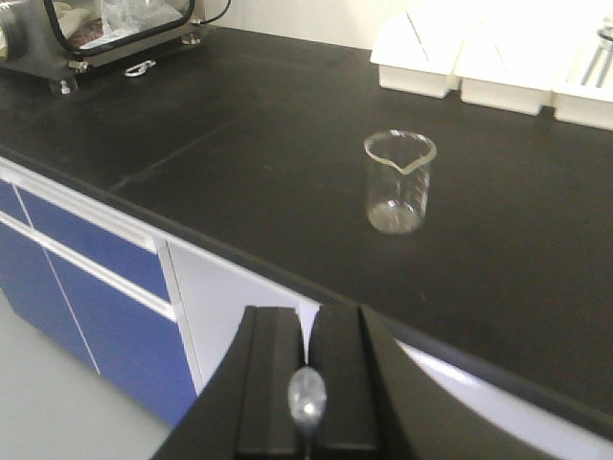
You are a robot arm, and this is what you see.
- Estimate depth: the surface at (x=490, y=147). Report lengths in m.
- 0.717 m.
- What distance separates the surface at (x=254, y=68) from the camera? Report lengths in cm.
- 104.7 cm.
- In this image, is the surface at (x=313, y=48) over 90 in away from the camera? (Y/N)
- N.
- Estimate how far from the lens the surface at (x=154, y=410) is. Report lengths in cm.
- 109.7 cm.
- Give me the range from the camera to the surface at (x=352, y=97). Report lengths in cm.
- 89.4 cm.
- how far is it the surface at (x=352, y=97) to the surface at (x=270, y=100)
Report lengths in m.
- 0.156 m.
